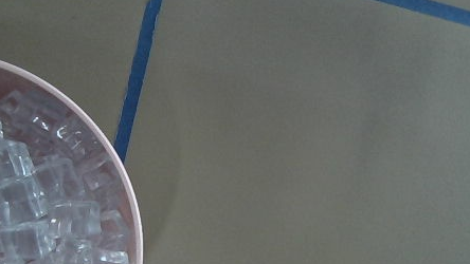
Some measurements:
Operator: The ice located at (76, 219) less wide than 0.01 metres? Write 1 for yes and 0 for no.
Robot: 0
